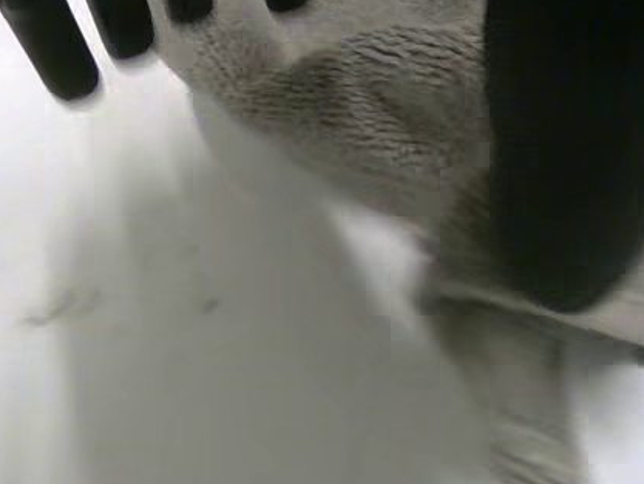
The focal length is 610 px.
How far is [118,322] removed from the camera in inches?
7.40

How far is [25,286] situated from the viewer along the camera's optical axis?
0.204 m

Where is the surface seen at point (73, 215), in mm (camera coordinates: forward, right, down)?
(224, -94, -10)

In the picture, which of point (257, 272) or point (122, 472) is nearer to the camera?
point (122, 472)

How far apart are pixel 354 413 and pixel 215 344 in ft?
0.148

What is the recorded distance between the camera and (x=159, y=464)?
15.9 centimetres

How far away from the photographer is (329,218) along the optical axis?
200 mm

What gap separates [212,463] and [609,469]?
0.097 meters

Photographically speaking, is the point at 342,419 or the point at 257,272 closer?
the point at 342,419

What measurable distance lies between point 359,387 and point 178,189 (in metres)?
0.103

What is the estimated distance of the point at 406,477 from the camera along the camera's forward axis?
152 millimetres

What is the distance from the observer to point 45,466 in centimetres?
16.3

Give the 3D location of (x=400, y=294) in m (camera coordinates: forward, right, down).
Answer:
(0.181, 0.023, 0.015)

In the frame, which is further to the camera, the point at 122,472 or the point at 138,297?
the point at 138,297

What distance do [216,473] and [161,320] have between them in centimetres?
5.1

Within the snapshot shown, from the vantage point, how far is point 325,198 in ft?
0.676

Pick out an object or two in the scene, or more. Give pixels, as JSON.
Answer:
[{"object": "towel", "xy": [369, 82]}]

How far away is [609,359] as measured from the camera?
16.7cm
